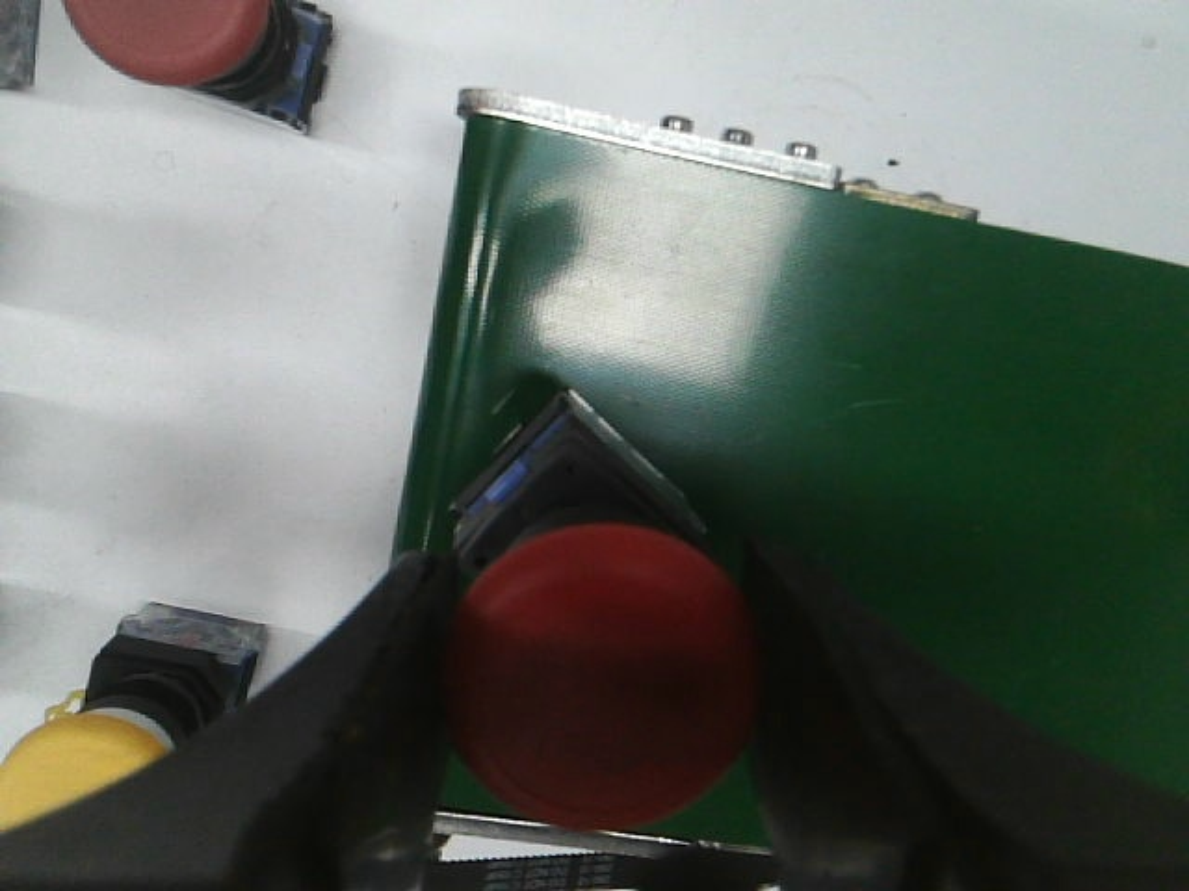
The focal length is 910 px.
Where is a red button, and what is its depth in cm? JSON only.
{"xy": [601, 663], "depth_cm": 10.6}
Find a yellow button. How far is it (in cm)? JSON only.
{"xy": [77, 752], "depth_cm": 18.9}
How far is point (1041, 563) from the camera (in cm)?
21.0
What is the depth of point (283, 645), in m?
0.268
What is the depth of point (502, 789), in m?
0.109
